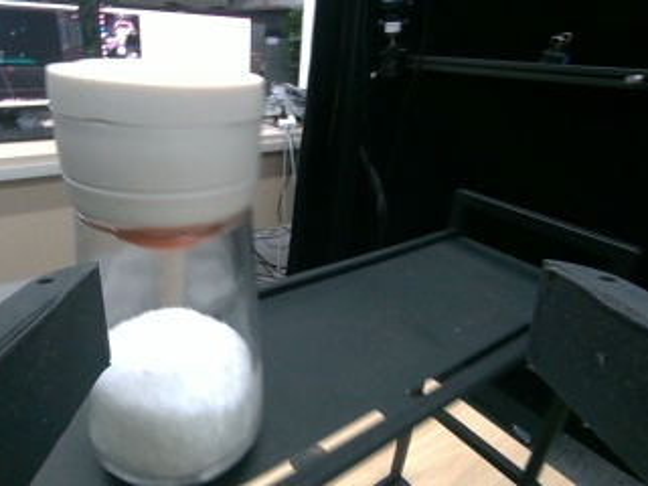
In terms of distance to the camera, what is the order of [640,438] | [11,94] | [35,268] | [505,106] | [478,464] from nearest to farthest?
1. [640,438]
2. [478,464]
3. [505,106]
4. [35,268]
5. [11,94]

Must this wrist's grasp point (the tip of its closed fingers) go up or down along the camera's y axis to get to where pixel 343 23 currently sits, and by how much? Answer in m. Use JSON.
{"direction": "up", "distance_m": 0.588}

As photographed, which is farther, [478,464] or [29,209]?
[29,209]

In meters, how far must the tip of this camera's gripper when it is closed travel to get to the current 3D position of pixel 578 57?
1.15

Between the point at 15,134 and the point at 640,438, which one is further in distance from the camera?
the point at 15,134

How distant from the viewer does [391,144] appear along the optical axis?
137.4cm

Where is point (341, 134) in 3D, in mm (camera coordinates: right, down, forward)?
(45, -303, 1237)

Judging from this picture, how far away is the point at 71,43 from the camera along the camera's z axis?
62.18 inches

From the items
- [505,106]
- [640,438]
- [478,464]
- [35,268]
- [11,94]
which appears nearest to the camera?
[640,438]

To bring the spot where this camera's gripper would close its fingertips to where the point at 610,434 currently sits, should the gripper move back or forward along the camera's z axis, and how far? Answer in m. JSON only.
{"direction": "back", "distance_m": 0.034}

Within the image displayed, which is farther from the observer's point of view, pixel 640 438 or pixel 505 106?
pixel 505 106

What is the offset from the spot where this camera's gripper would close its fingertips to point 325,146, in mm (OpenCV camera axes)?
(1, -289, 1185)

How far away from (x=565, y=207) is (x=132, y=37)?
1602 mm

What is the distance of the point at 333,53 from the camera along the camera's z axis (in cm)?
119.4

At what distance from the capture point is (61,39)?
5.137 feet

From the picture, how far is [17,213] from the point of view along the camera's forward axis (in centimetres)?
121.1

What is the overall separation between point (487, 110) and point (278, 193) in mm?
961

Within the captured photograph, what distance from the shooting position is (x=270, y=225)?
1933mm

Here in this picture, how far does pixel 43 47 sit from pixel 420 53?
4.485 ft

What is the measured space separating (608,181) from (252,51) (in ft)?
4.73

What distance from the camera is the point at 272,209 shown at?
75.19 inches

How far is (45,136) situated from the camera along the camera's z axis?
147.2 centimetres

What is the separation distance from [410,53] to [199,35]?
0.94 m

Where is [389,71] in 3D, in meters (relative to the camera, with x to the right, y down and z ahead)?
(0.183, -0.486, 1.267)

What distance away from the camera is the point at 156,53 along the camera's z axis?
170.6 cm

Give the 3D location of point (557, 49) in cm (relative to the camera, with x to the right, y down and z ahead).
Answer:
(52.4, -43.7, 104.1)

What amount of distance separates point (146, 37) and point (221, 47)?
11.96 inches
